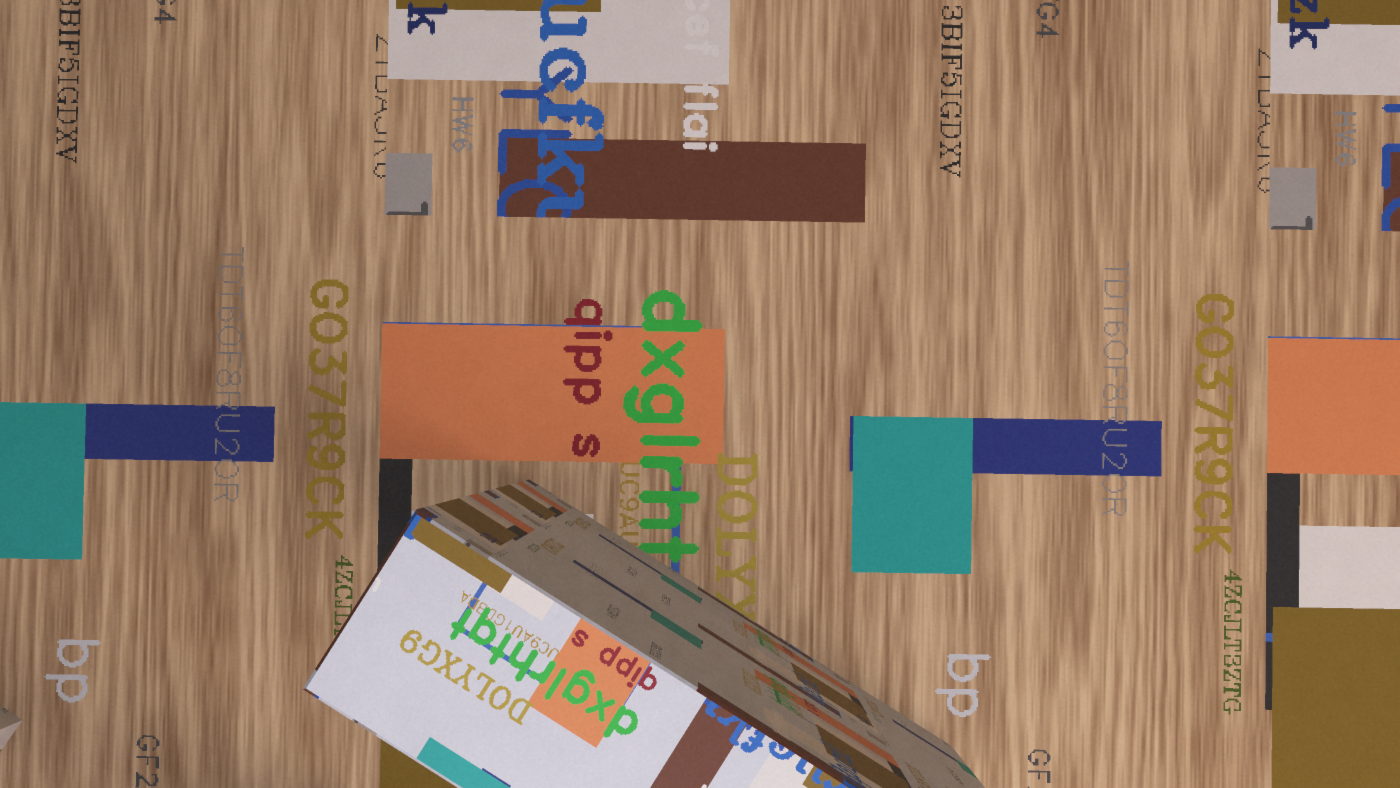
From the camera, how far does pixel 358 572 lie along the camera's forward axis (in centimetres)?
67.3

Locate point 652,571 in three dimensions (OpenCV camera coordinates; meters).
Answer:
(-0.017, 0.064, 0.613)

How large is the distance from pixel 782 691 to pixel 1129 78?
0.316 m

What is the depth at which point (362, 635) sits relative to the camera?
401 millimetres

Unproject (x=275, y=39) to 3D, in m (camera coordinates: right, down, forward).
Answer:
(-0.170, -0.142, 0.678)

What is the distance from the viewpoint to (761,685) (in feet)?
1.580

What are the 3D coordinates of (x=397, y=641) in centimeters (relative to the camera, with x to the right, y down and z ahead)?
(-7.2, 5.9, 40.1)

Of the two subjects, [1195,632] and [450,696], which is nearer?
[450,696]

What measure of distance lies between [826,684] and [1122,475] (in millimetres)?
160

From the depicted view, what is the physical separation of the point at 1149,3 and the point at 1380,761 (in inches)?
12.45

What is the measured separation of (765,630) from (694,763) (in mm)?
263

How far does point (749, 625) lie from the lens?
640 mm

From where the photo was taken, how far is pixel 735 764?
0.400m

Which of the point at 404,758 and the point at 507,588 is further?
the point at 404,758

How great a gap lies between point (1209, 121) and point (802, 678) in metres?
0.287

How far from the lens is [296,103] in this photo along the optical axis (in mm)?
677

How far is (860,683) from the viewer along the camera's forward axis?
672 mm

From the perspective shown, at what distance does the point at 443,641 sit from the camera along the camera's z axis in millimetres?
401

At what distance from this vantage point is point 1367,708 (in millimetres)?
672

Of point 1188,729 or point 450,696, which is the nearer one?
point 450,696

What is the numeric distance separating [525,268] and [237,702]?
20.7 centimetres
